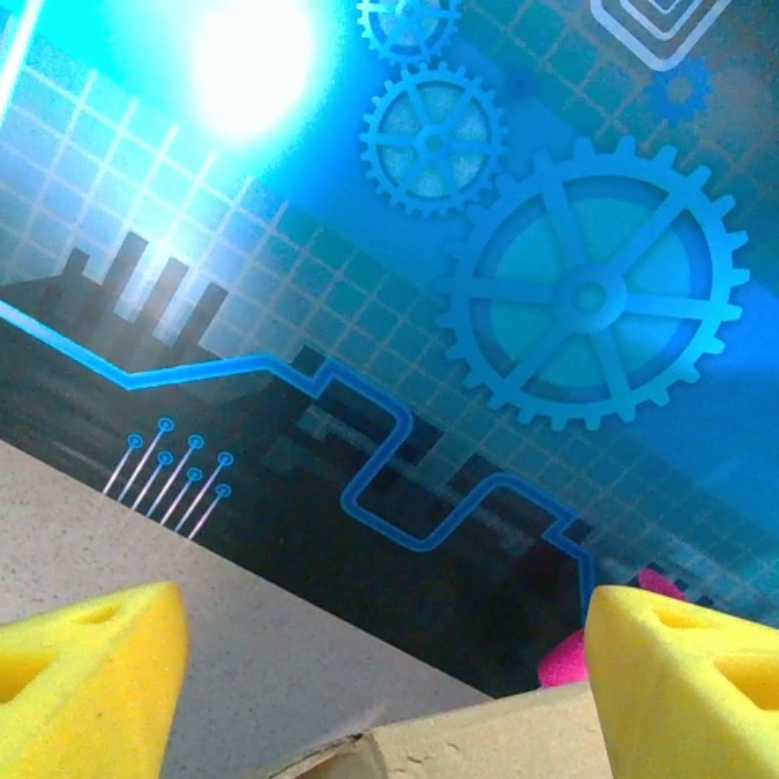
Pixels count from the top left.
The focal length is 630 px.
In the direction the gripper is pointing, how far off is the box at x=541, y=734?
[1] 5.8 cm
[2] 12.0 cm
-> [1] 5.8 cm
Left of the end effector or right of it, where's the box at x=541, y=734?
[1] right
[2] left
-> [1] right
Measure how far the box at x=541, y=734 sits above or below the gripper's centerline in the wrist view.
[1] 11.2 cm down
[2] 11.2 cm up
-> [1] 11.2 cm down
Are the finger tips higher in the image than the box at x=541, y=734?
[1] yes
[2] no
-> [1] yes
